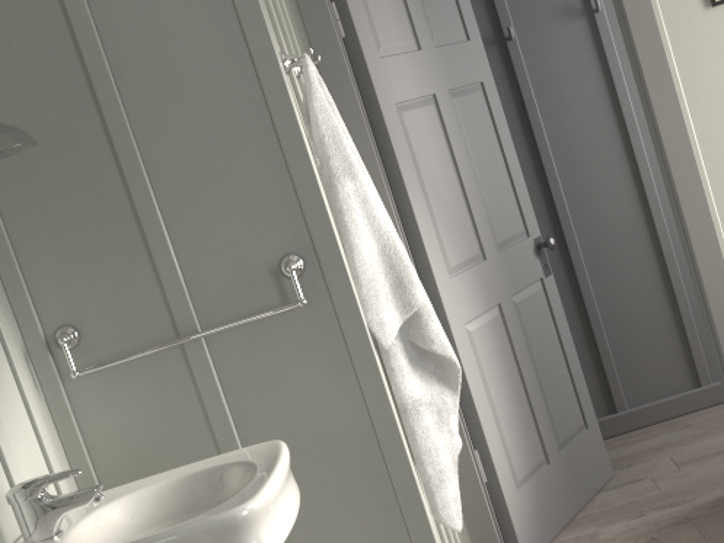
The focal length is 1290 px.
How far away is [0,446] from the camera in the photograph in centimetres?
261

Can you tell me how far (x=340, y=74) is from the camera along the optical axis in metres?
3.90

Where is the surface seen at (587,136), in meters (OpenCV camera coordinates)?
(0.91, -0.55, 5.20)

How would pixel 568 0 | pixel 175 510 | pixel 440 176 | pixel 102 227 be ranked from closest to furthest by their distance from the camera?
1. pixel 175 510
2. pixel 102 227
3. pixel 440 176
4. pixel 568 0

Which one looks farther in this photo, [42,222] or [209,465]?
[42,222]

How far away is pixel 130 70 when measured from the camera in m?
2.93

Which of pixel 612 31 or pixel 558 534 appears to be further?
pixel 612 31

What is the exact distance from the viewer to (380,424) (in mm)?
2975

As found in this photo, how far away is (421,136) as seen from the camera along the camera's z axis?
413cm

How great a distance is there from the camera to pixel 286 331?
2.97 meters

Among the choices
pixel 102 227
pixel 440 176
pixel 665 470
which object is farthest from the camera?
pixel 665 470

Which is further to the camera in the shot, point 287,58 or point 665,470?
point 665,470

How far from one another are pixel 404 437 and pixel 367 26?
4.95 feet

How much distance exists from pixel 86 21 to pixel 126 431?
932 millimetres

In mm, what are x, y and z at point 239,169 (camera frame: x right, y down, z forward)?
(-274, -228, 2937)

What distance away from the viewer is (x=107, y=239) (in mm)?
2964

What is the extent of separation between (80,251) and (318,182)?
0.56m

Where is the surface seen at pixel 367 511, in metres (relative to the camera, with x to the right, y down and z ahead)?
(0.01, 0.57, 3.00)

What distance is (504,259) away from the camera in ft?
14.5

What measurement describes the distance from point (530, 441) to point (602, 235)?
1261mm

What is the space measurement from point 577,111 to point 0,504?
3.28 meters

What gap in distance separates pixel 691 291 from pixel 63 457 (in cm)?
307

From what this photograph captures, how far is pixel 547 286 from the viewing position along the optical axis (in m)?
4.64
